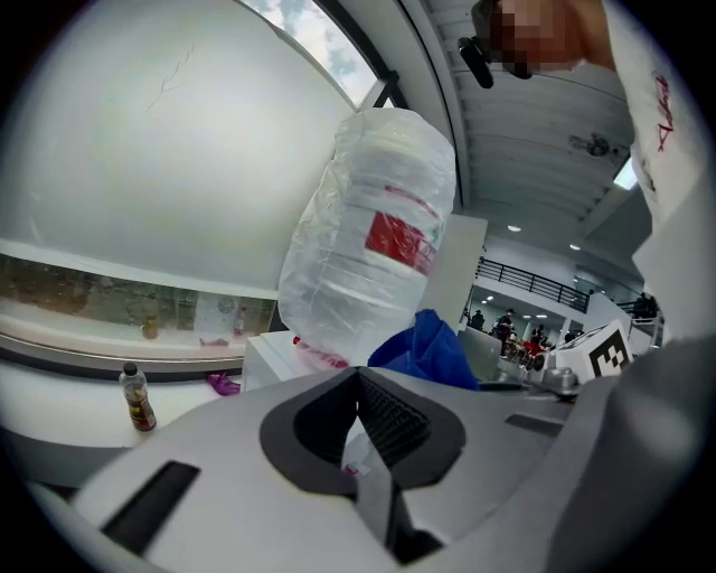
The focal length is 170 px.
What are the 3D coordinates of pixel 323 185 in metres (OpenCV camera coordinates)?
(-0.059, -0.174, 0.262)

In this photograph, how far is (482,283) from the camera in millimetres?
6260

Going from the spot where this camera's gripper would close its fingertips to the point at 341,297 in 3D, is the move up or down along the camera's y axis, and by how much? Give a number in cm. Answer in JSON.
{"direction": "up", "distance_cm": 4.0}

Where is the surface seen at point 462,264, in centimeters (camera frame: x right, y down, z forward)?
(82.8, -17.3, 121.3)

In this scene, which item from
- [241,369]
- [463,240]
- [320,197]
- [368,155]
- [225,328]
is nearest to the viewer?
[368,155]

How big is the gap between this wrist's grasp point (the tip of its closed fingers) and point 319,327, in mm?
127

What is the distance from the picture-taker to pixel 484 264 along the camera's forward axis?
20.503 ft

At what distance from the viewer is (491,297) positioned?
235.53 inches

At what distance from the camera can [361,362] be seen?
25.6cm

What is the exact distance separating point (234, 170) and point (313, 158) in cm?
39.0

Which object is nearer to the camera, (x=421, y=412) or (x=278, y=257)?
(x=421, y=412)

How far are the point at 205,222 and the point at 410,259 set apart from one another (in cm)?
71.6

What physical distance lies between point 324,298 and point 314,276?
0.104 ft

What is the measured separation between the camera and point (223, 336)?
89.4cm

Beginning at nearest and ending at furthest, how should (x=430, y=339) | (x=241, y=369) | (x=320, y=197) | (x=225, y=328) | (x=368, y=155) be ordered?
(x=430, y=339), (x=368, y=155), (x=320, y=197), (x=241, y=369), (x=225, y=328)

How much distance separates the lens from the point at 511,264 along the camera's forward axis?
5.438 metres

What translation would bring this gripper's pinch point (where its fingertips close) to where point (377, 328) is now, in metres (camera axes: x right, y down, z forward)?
(0.020, 0.007, 0.126)

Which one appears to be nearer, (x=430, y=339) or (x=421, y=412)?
(x=421, y=412)

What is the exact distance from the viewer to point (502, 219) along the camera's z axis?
6.617 ft

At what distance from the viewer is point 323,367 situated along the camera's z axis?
0.805 feet

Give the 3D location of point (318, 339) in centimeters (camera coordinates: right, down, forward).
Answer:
(-5.6, 7.4, 22.6)

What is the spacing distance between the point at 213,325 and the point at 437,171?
1.304m

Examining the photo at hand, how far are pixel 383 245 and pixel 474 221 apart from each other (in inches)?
56.54

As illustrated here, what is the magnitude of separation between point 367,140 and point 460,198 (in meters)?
2.632

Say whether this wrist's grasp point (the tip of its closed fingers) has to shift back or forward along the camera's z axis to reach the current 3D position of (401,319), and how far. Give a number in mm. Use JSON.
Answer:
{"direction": "forward", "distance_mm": 147}

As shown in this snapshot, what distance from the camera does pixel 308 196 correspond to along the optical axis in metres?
0.770
